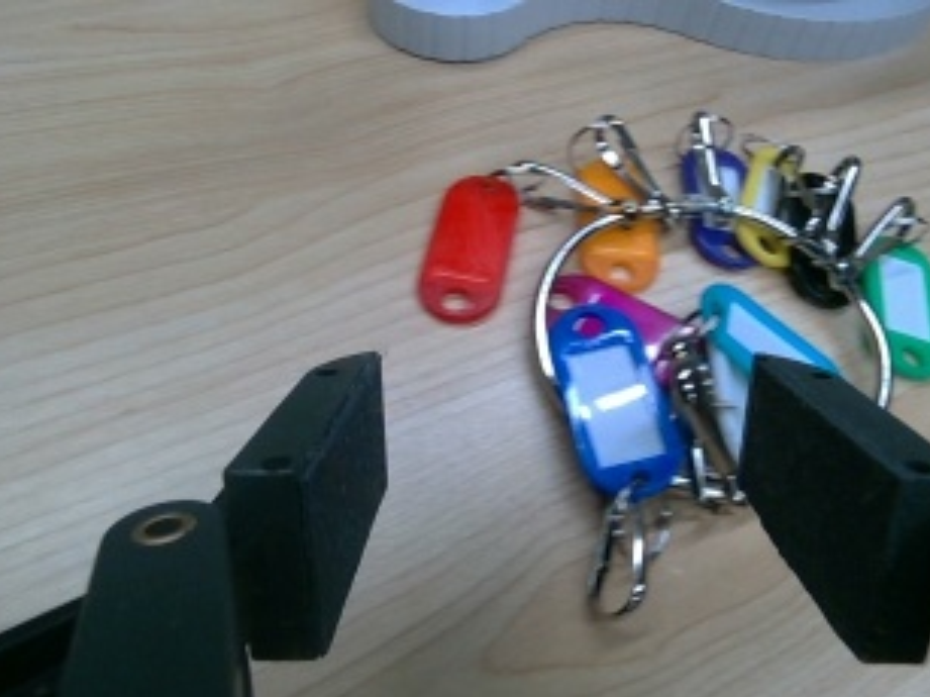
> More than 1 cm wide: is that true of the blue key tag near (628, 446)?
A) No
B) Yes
B
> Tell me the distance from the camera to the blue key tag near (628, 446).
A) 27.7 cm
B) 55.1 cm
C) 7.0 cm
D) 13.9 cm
D
